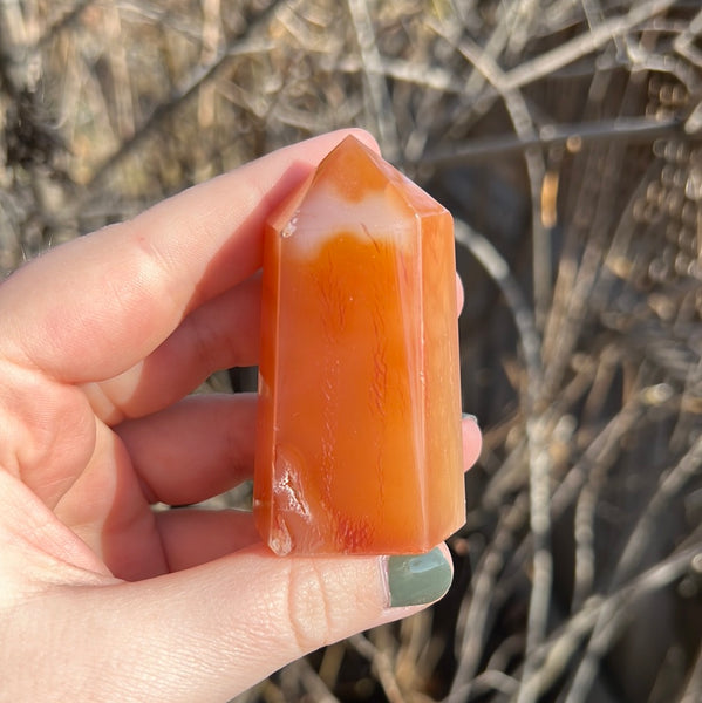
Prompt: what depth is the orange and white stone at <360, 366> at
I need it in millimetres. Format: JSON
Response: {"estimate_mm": 216}

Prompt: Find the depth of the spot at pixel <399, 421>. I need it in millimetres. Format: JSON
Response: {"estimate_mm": 217}

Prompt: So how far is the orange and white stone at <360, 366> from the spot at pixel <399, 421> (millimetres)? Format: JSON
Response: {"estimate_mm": 13}

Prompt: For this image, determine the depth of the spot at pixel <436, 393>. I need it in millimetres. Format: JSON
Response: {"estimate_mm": 221}

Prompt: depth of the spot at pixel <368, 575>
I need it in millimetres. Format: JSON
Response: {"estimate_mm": 223}

